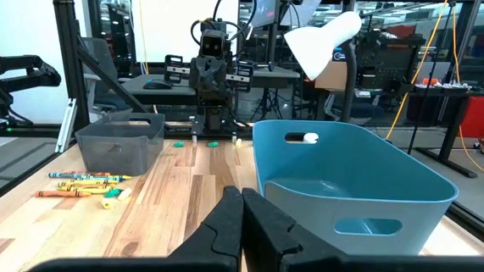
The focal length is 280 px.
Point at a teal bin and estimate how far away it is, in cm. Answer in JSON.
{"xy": [358, 191], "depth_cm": 44.2}
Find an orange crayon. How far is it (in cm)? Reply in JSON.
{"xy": [41, 193], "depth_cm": 46.5}
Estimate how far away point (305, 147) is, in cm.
50.8
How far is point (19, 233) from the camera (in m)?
0.37
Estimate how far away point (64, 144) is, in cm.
66.6
